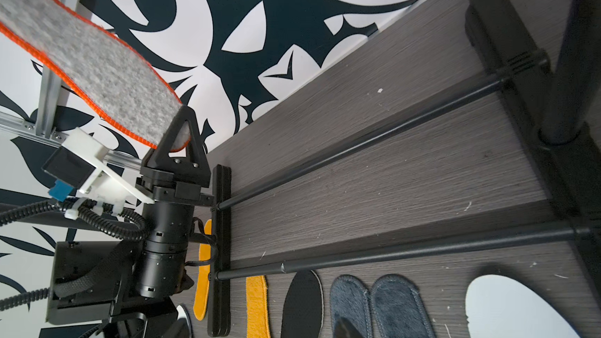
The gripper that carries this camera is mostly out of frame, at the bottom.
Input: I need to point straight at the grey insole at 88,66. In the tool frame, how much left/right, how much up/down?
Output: You'd move 0.167 m to the left and 0.090 m up.
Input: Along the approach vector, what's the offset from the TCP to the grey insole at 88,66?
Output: It's 0.181 m.
